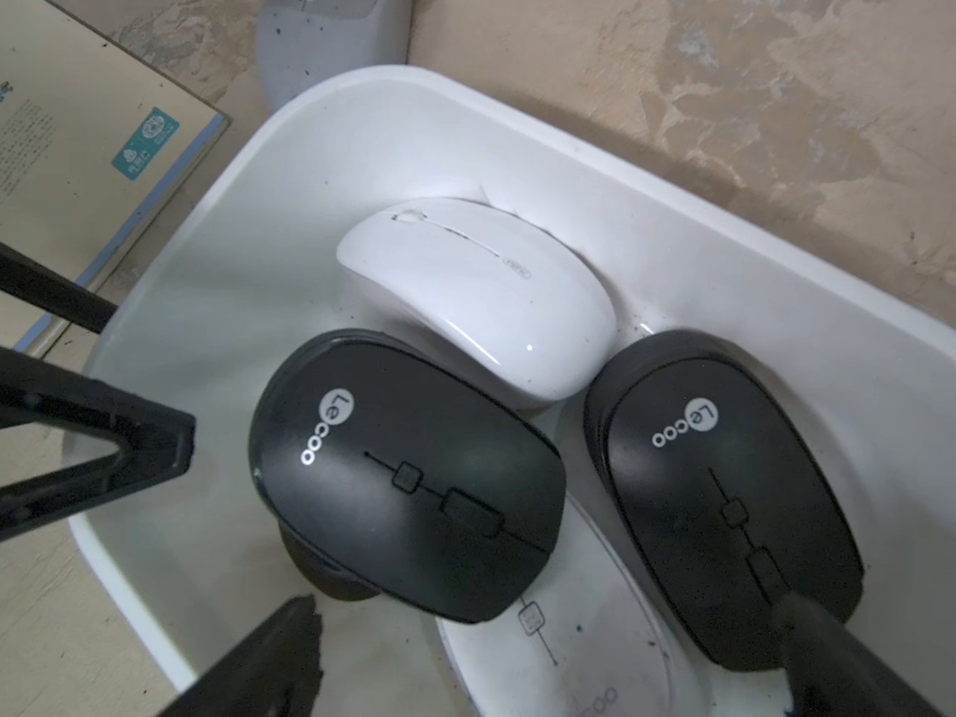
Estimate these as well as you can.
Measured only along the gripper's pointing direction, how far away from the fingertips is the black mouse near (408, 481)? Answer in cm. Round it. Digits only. 4
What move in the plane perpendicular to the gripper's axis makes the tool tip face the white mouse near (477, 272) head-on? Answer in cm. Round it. left by 3 and up by 4
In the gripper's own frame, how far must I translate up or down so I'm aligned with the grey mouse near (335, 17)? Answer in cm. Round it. up by 12
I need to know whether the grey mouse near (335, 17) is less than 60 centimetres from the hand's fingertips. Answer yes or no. yes
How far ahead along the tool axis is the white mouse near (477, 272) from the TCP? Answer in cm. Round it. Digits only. 10
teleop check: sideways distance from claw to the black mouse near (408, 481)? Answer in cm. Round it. left by 4
